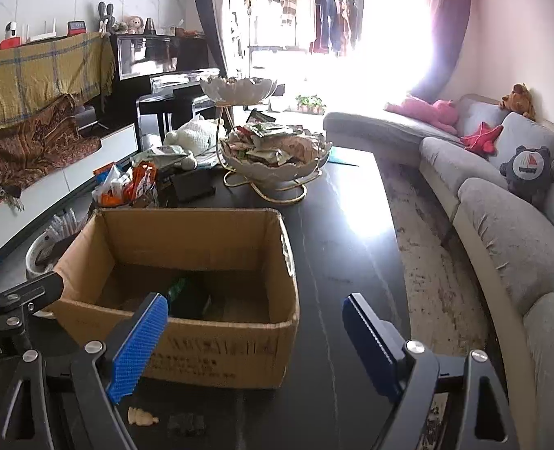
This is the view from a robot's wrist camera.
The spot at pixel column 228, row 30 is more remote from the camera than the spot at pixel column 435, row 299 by 1.270 m.
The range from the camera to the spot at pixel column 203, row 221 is 0.271 m.
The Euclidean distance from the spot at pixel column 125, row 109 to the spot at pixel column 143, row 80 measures 0.270 m.
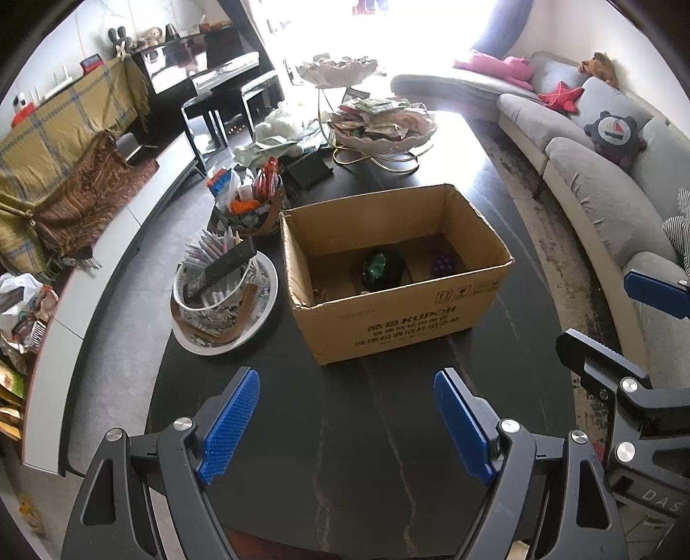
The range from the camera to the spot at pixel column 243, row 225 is 0.472 m.
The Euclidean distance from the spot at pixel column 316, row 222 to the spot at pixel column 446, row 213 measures 0.180 m.
